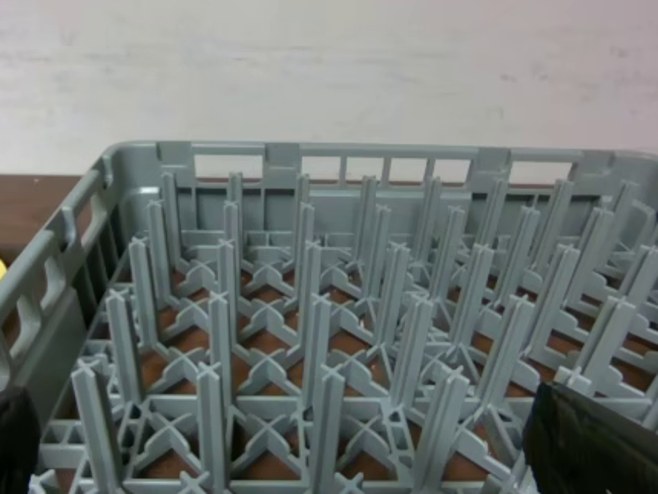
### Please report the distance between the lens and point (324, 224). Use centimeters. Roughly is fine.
~45 centimeters.

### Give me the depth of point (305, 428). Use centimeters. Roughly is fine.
~28 centimeters.

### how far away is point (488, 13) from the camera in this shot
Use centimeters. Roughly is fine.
~54 centimeters.

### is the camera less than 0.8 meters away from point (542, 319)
Yes.

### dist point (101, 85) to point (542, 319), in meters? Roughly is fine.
~0.49 meters.

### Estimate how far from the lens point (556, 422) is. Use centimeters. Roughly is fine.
~9 centimeters.

